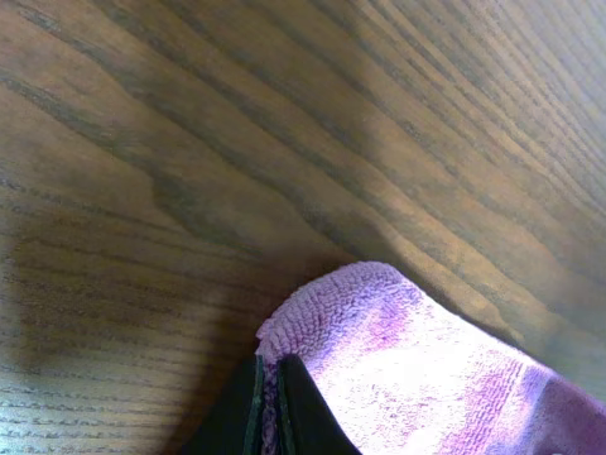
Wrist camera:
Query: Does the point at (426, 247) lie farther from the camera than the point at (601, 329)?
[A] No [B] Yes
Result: [A] No
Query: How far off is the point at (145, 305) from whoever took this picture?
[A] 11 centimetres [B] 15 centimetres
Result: [A] 11 centimetres
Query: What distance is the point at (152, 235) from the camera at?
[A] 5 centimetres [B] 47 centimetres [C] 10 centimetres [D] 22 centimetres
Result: [C] 10 centimetres
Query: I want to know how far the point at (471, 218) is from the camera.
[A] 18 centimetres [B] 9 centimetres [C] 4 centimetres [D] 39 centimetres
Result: [A] 18 centimetres
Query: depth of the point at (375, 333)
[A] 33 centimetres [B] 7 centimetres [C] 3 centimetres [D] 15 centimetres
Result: [D] 15 centimetres
